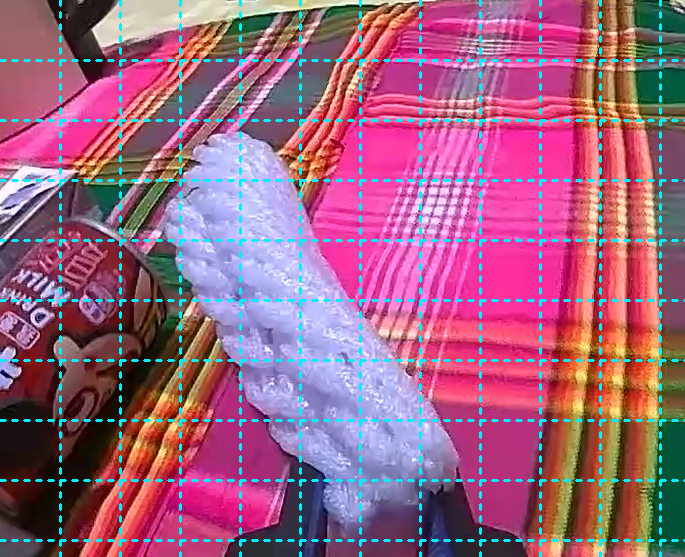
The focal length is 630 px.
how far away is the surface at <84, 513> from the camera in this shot The camera is separated from the surface at <84, 513> by 6.5 inches.
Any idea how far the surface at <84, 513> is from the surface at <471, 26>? From the surface at <84, 513> to the surface at <471, 26> it is 11.7 inches.
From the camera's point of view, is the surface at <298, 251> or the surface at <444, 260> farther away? Measured from the camera, the farther of the surface at <444, 260> and the surface at <298, 251> is the surface at <444, 260>.
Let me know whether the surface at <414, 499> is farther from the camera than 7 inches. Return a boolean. false
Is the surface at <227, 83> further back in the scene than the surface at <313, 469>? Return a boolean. true
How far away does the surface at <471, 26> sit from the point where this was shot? The surface at <471, 26> appears at a camera distance of 12.7 inches.
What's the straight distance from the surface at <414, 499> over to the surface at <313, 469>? In the real scene, the surface at <414, 499> and the surface at <313, 469> are separated by 0.7 inches, point to point.
